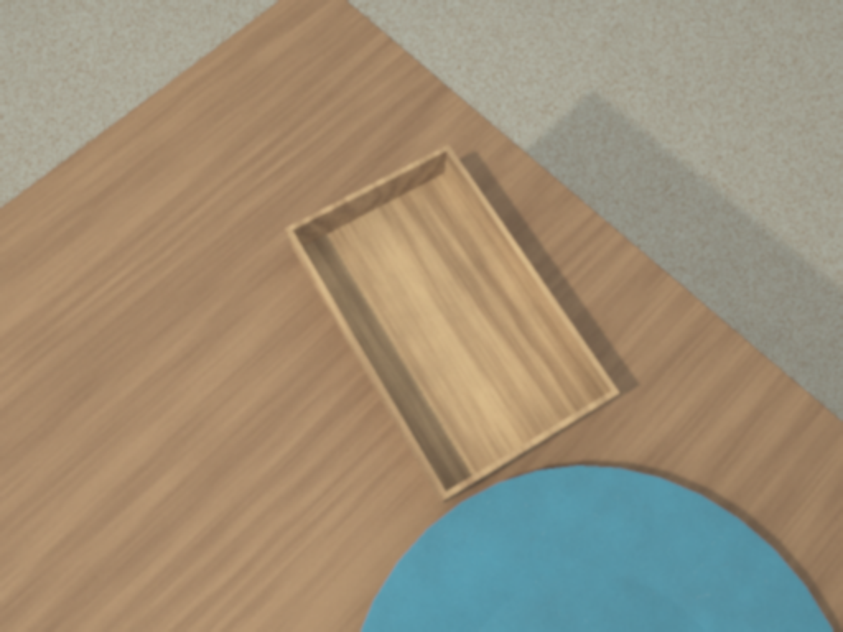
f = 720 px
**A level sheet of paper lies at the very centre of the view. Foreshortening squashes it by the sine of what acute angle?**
71°.

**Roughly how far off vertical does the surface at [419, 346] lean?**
90°.

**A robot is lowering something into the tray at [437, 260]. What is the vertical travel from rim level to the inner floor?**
1.1 inches.

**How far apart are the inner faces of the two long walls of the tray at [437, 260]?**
4.2 inches.

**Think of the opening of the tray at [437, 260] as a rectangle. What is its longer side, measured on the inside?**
7.0 inches.

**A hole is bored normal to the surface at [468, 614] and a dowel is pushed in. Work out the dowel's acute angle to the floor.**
73°.

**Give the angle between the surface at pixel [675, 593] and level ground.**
15°.

